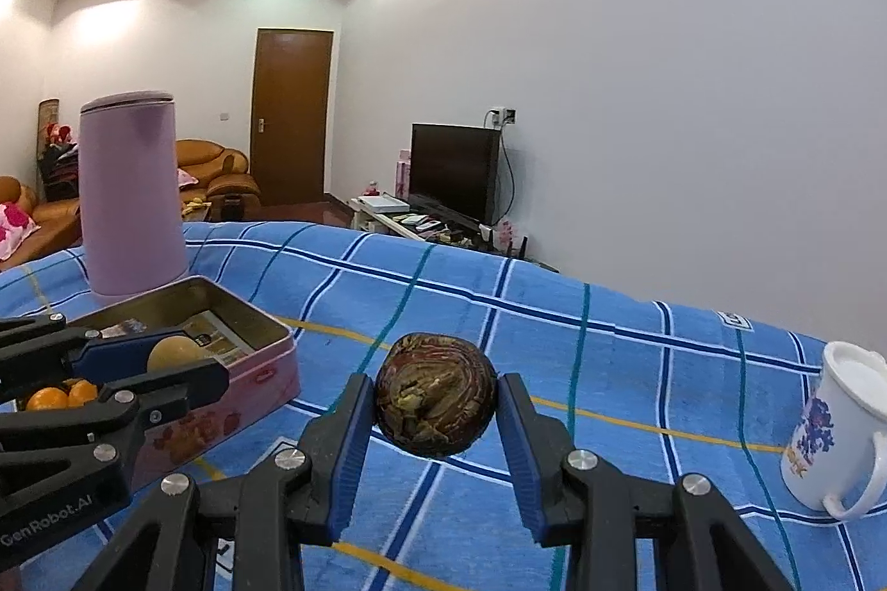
the dark brown wrinkled fruit_width	0.036 m
estimated depth of the dark brown wrinkled fruit	0.109 m
depth to the cloth	0.179 m
